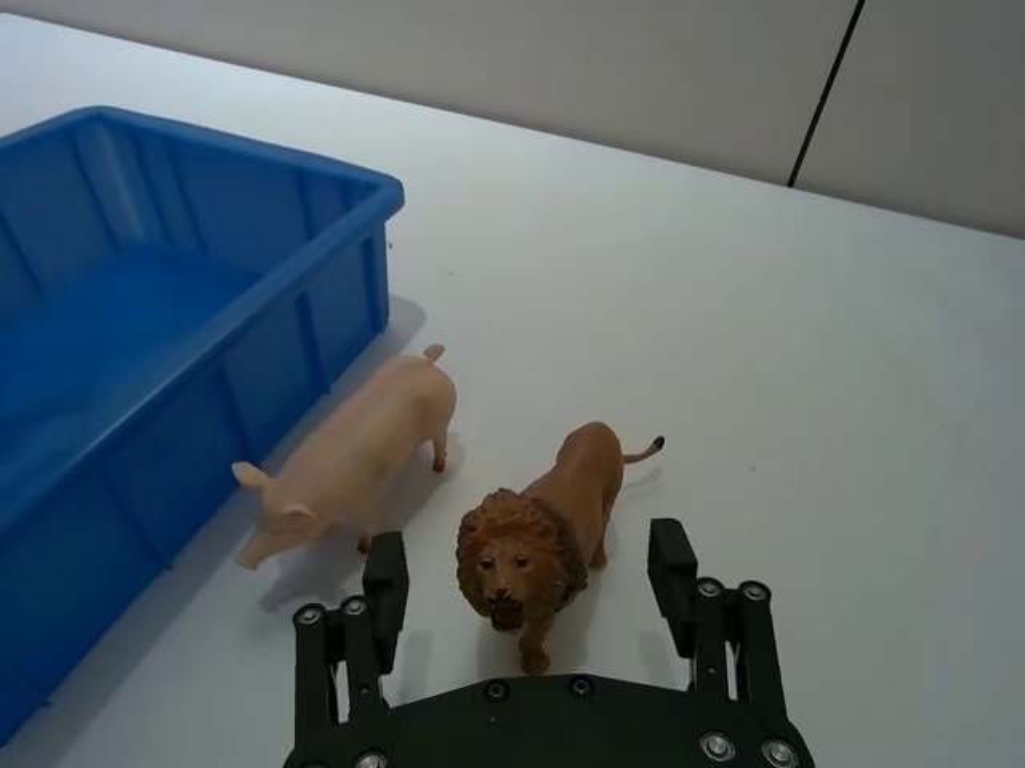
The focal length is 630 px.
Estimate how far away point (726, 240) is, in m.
0.402
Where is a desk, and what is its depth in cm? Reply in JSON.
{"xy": [721, 272], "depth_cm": 37.6}
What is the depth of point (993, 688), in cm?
20.6
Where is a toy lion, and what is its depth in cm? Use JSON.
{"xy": [553, 519], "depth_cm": 17.1}
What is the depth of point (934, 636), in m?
0.217
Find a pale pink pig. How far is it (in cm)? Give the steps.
Location: (361, 456)
Opposite edges: (247, 541), (456, 402)
Apparent span = √((456 - 247)² + (541 - 402)²) = 251 px
Actual span ≈ 8.4 cm
Distance = focal length · actual span / apparent span = 630 · 8.4 / 251 = 21.1 cm
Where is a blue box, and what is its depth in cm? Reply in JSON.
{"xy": [345, 295], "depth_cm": 26.7}
